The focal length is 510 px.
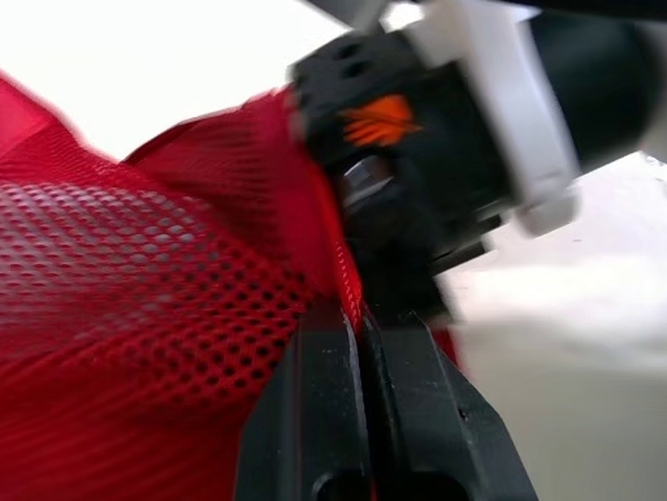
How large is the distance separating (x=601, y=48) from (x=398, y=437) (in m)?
0.084

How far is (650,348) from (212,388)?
0.130m

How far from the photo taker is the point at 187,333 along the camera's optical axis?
10.6cm

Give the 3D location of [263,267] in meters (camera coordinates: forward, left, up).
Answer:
(0.113, 0.016, -0.004)

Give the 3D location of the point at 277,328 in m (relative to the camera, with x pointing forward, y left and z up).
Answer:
(0.104, 0.011, -0.016)

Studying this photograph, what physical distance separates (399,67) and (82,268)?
8.6cm

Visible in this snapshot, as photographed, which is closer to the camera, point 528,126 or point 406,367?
point 406,367

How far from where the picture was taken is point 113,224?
0.413ft

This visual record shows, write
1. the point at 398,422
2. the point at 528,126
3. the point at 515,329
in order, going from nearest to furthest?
the point at 398,422
the point at 528,126
the point at 515,329

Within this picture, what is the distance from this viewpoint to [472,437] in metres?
0.062

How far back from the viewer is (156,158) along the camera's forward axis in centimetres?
15.1

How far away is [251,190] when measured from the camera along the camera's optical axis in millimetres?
124

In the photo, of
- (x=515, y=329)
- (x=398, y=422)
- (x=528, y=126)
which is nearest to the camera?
(x=398, y=422)

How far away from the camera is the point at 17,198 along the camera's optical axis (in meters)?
0.138

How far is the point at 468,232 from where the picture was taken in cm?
11.1

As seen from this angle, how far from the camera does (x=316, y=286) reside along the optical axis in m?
0.106

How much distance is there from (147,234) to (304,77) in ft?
0.173

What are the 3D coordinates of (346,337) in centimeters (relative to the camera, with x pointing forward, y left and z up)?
(7.4, -0.2, -1.3)

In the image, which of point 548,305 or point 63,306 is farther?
point 548,305

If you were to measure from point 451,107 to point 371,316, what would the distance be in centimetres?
4.5

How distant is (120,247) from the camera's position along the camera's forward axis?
0.401 ft

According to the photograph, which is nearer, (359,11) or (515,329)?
(359,11)
